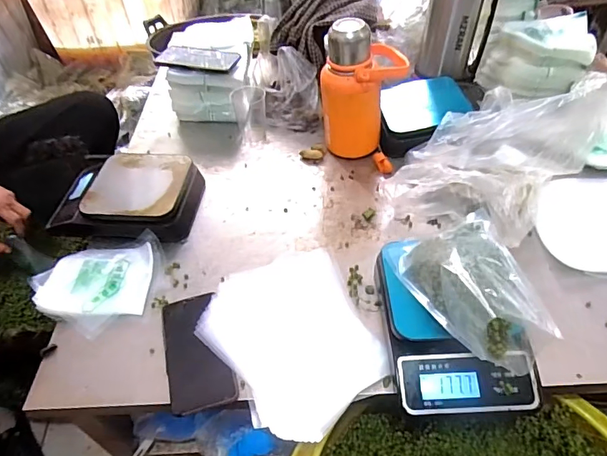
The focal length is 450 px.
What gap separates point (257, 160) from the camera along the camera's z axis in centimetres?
82.5

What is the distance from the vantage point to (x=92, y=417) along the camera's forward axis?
2.136 ft

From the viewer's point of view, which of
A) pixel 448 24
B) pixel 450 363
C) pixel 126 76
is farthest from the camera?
pixel 126 76

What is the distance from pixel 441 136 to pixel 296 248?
0.961 feet

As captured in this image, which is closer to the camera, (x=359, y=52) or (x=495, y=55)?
(x=359, y=52)

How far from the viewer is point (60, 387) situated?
530 mm

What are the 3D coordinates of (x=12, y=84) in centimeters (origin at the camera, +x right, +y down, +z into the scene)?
(-101.7, -50.2, 155.9)

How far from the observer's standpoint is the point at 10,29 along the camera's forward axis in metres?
1.67

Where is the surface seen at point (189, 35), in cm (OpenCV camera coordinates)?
(-25.5, -43.2, 100.4)

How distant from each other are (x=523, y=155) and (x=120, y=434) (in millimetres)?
746

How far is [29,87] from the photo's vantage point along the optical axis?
1645mm

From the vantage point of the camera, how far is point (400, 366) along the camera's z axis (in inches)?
19.41

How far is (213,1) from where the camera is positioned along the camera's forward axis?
2072 mm

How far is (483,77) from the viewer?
936 mm

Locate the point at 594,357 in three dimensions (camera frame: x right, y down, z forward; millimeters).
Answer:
(337, 150, 517)

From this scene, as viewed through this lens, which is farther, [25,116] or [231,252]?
[25,116]

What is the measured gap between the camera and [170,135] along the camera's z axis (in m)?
0.90

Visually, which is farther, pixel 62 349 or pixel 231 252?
pixel 231 252

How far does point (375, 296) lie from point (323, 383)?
0.456ft

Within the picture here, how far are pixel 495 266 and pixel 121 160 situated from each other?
580 mm

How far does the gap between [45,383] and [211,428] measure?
24.5cm

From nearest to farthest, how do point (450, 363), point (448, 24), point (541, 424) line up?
point (450, 363) → point (541, 424) → point (448, 24)

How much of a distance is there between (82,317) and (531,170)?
0.68m
